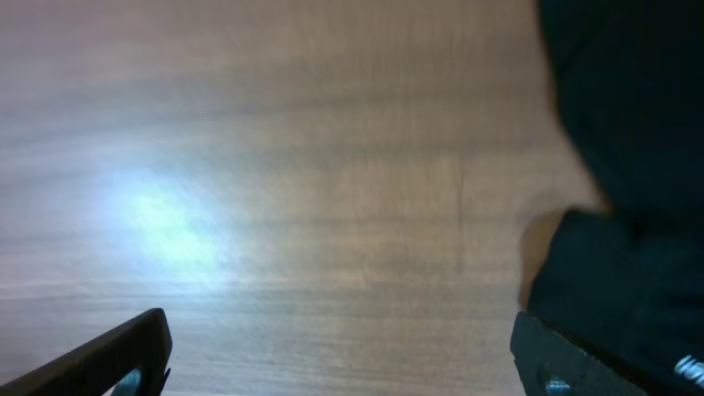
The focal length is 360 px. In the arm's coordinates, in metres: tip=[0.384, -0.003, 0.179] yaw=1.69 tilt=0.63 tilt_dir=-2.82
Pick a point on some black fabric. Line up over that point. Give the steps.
Black fabric: pixel (617, 292)
Spot straight below the gripper: (383, 286)
Error right in the picture ~ 0.165 m
Error up in the picture ~ -0.001 m
Picture right, in the arm's axes = (cos(yaw), sin(yaw)) = (cos(1.69), sin(1.69)) = (-0.119, 0.993)
Picture up, in the arm's axes = (-sin(yaw), cos(yaw)) = (-0.993, -0.119)
Move = error right * picture right + error up * picture up = 0.165 * (-0.119, 0.993) + (-0.001) * (-0.993, -0.119) = (-0.019, 0.164) m
Goal = tip + move = (0.384, -0.003) + (-0.019, 0.164) = (0.365, 0.161) m
Distance to move = sqrt((-0.019)**2 + 0.164**2) = 0.165 m
Already lined up (within 0.02 m)? 0.165 >= 0.02, so no
